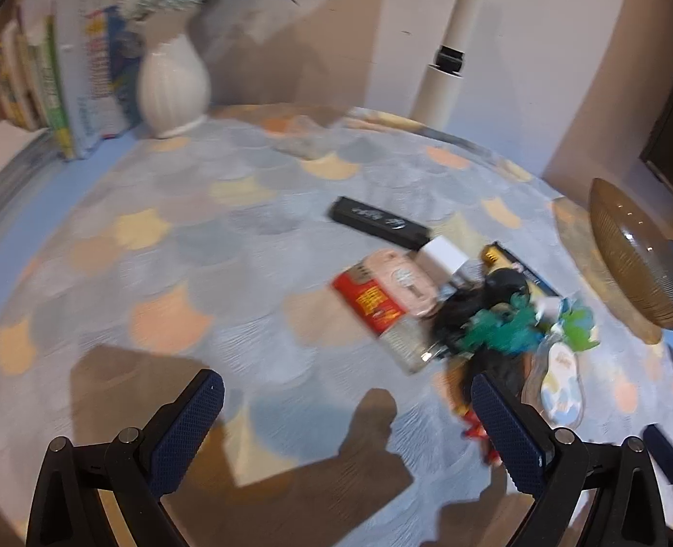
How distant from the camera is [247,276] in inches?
7.18

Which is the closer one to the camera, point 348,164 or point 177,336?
point 177,336

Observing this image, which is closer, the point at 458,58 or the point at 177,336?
the point at 177,336

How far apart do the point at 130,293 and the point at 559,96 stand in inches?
22.44

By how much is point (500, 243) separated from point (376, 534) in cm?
24.8

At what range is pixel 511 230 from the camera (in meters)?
0.262

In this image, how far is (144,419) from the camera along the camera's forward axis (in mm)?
115

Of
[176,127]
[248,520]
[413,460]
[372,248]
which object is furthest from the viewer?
[176,127]

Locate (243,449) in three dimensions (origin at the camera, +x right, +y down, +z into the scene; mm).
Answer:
(-45, 83, 118)

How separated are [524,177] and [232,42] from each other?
18.73 inches

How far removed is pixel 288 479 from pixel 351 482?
3.0 cm

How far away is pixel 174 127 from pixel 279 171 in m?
0.170

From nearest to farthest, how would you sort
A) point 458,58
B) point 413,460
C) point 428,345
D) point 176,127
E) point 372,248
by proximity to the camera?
point 413,460 → point 428,345 → point 372,248 → point 458,58 → point 176,127

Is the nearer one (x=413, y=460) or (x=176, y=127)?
(x=413, y=460)

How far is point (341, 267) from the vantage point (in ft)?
0.652

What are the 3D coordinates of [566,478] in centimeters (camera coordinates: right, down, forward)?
(5.3, 4.7, 4.0)

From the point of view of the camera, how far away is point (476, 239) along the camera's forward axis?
238 millimetres

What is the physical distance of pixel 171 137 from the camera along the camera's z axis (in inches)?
11.19

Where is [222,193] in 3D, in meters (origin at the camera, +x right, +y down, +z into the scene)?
(-0.095, -0.068, 0.230)

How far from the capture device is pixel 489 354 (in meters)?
0.146

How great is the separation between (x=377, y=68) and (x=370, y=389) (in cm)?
40.6

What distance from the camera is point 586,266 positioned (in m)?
0.260

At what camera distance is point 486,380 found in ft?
0.298
